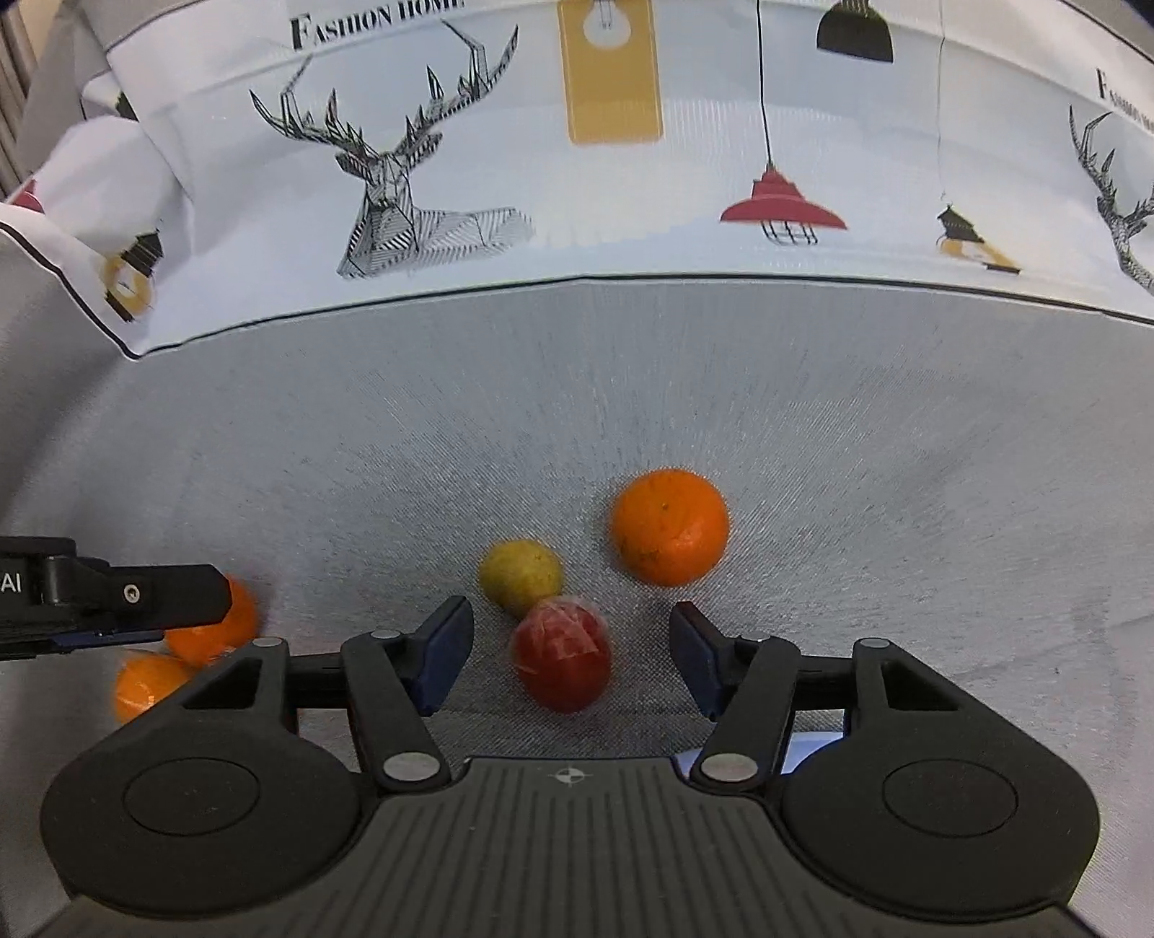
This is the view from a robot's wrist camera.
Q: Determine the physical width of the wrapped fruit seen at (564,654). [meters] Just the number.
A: 0.030
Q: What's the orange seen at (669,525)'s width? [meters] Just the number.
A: 0.039
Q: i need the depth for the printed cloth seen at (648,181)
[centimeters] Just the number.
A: 29.8
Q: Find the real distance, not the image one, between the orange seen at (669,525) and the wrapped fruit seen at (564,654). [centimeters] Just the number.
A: 5.1
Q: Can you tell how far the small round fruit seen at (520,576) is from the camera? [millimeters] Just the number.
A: 173
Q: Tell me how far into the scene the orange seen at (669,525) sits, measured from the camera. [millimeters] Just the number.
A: 166
